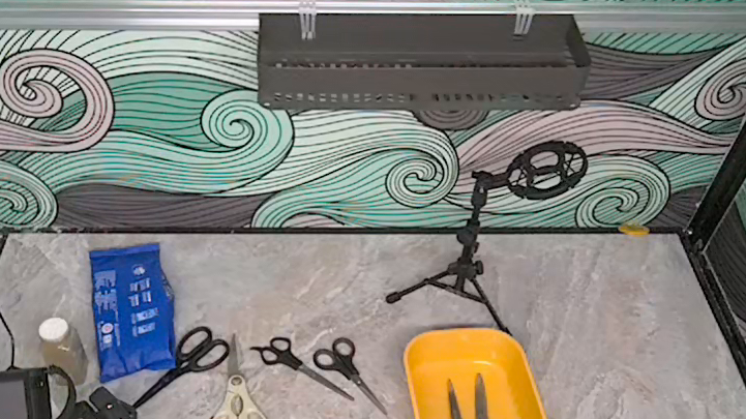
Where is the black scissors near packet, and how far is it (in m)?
(197, 351), 1.078 m
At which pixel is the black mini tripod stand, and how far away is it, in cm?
(549, 170), 92.0 cm
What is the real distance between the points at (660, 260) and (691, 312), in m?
0.111
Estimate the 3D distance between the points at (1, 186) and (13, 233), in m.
0.083
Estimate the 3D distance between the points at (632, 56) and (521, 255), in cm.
33.4
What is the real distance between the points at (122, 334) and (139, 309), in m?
0.042
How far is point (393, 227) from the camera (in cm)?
128.4
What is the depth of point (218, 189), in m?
1.214
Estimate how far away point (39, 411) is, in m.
0.720
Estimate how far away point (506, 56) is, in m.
0.968
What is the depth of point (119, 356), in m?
1.059
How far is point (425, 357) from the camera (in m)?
1.031
